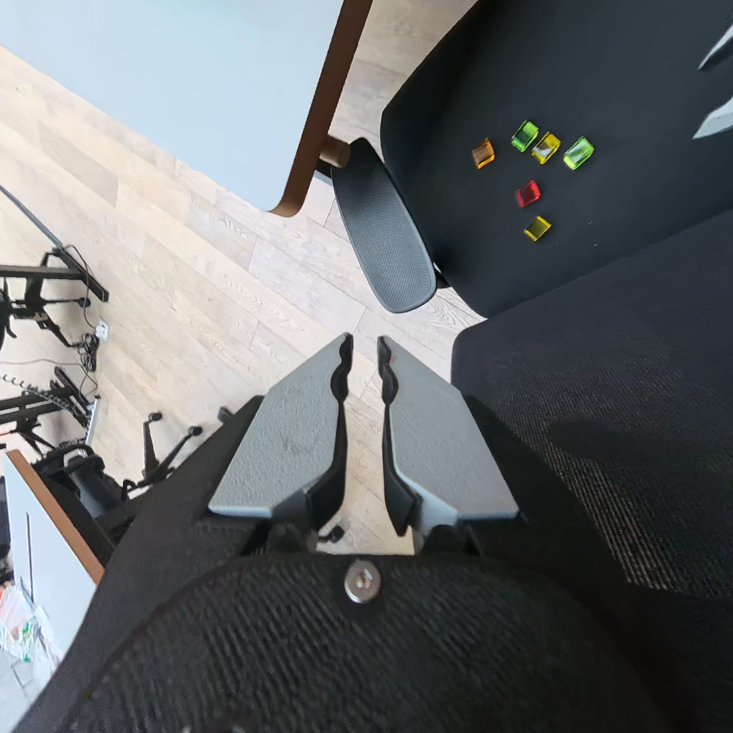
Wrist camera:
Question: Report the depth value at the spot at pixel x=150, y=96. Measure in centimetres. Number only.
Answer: 36.4

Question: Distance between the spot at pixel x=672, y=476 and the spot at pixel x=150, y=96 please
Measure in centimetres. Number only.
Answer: 58.3

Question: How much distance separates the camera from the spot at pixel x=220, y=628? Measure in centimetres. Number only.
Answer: 4.5

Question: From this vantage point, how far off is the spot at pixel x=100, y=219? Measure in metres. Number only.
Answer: 1.837

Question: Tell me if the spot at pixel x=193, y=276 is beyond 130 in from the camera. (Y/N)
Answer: N.

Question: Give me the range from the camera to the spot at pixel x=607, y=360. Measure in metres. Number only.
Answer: 0.200

